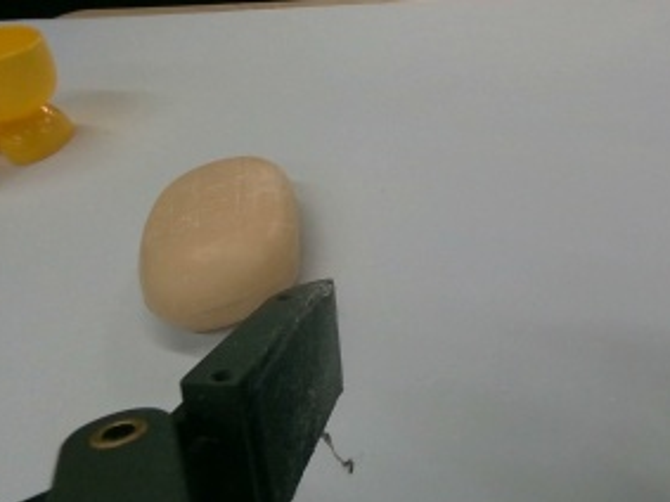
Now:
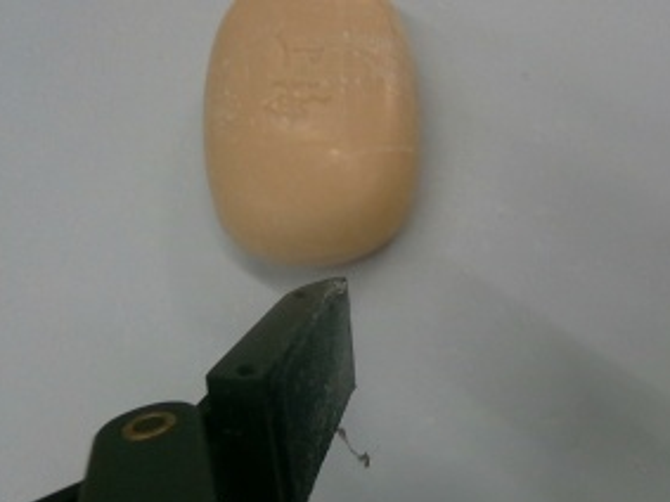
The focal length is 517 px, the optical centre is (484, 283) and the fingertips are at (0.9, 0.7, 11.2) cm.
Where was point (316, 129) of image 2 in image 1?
[219, 224]
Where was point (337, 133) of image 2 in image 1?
[235, 224]
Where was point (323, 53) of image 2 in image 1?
[224, 186]
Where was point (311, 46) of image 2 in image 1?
[217, 185]
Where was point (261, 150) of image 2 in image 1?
[178, 244]
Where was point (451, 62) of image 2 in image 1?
[329, 198]
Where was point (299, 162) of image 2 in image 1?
[206, 244]
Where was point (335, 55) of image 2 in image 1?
[232, 186]
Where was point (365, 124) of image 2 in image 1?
[255, 215]
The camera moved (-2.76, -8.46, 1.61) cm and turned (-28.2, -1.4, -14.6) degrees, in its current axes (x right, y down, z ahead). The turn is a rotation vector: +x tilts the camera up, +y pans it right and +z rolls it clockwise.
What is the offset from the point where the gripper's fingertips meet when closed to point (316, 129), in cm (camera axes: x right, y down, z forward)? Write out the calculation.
In image 1: (219, 224)
Lens distortion: small
With the camera's turn undone = (219, 224) rotated by (28.2, 1.4, 14.6) degrees = (238, -157)
Parallax in y = -157 - 129 = -286 px
Pixels from centre = -157 - 283 = -440 px
Depth = (focal length * move down - pixels from centre * move ahead) / parallax = (517 * (-8.46) - (-440) * 1.61) / (-286) = (-4373.82 - (-708.4)) / (-286) = -3665.42 / (-286) = 12.8 cm
Right of the camera = (x - centre x) * depth / focal length = (316 - 484) * 12.8 / 517 = -4.2 cm
Down from the camera = (y - centre y) * depth / focal length = (129 - 283) * 12.8 / 517 = -3.8 cm
Offset = (right, down, depth) - fingertips = (-4.2, -3.8, 12.8) - (0.9, 0.7, 11.2) = (-5.1, -4.5, 1.6) cm
Between the fingers? no
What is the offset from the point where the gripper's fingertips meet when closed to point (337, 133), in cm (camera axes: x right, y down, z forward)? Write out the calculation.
In image 1: (235, 224)
Lens distortion: small
With the camera's turn undone = (235, 224) rotated by (28.2, 1.4, 14.6) degrees = (257, -152)
Parallax in y = -152 - 133 = -285 px
Pixels from centre = -152 - 283 = -435 px
Depth = (focal length * move down - pixels from centre * move ahead) / parallax = (517 * (-8.46) - (-435) * 1.61) / (-285) = (-4373.82 - (-700.35)) / (-285) = -3673.47 / (-285) = 12.9 cm
Right of the camera = (x - centre x) * depth / focal length = (337 - 484) * 12.9 / 517 = -3.7 cm
Down from the camera = (y - centre y) * depth / focal length = (133 - 283) * 12.9 / 517 = -3.7 cm
Offset = (right, down, depth) - fingertips = (-3.7, -3.7, 12.9) - (0.9, 0.7, 11.2) = (-4.6, -4.4, 1.7) cm
Between the fingers? no
